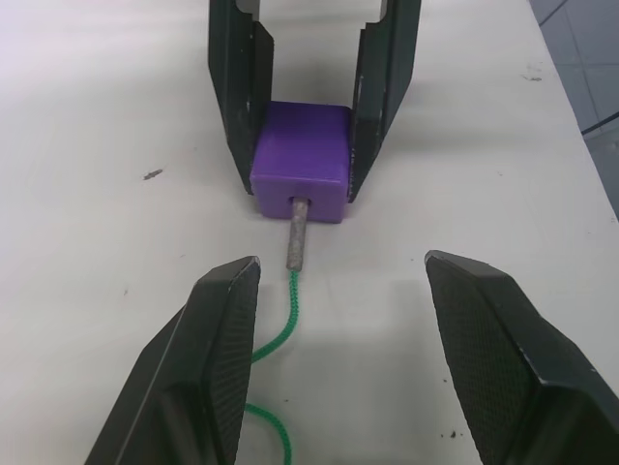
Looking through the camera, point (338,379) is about eleven centimetres away.
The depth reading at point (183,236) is thirteen centimetres.
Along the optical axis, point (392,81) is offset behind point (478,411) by three centimetres.
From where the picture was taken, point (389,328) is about twelve centimetres away.
